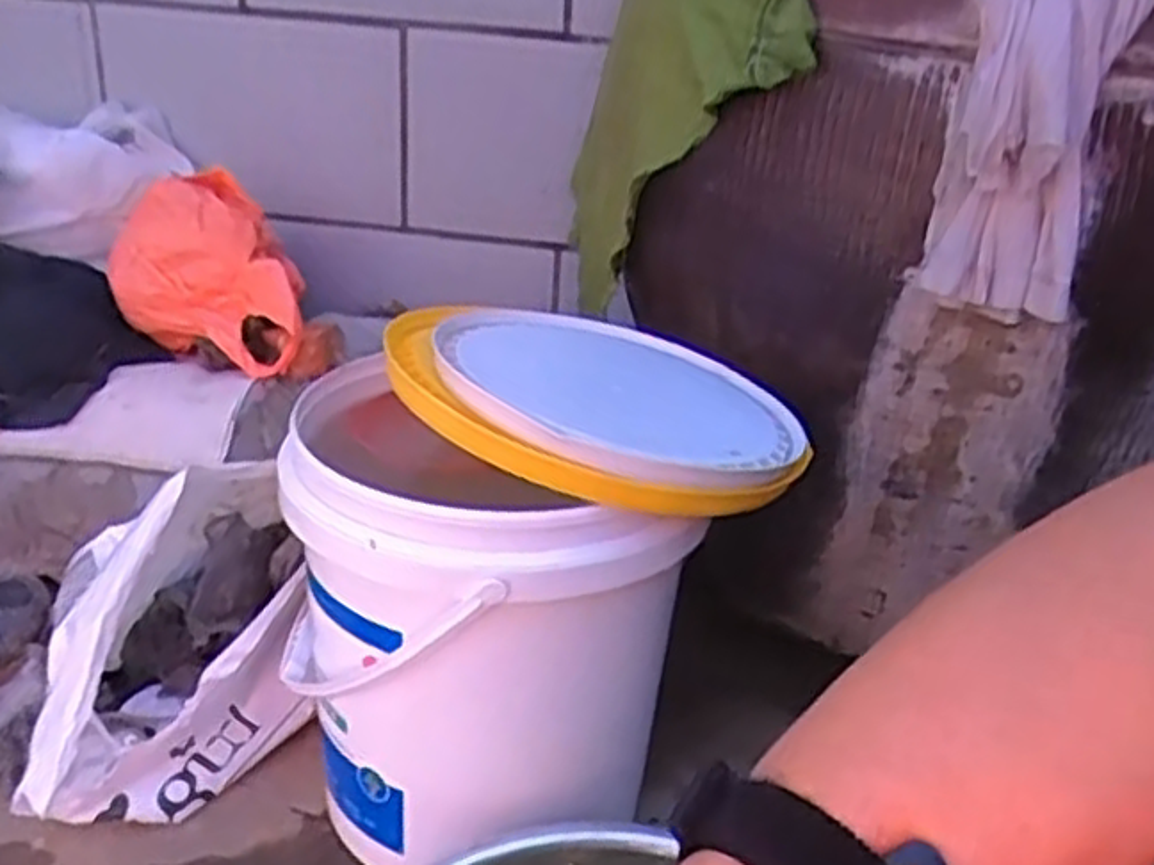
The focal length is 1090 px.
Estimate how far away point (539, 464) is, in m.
0.741
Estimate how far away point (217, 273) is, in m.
1.179
